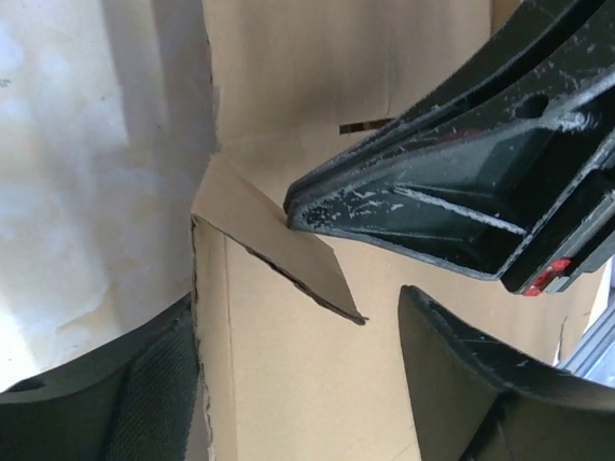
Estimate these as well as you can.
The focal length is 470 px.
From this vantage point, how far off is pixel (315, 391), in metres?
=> 0.270 metres.
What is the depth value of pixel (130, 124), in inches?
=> 7.4 inches.
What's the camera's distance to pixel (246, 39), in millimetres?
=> 185 millimetres.
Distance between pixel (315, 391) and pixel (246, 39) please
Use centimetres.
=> 19.2 centimetres.
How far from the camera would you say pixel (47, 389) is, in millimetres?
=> 72 millimetres.
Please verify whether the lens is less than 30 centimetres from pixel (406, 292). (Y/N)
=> Y.
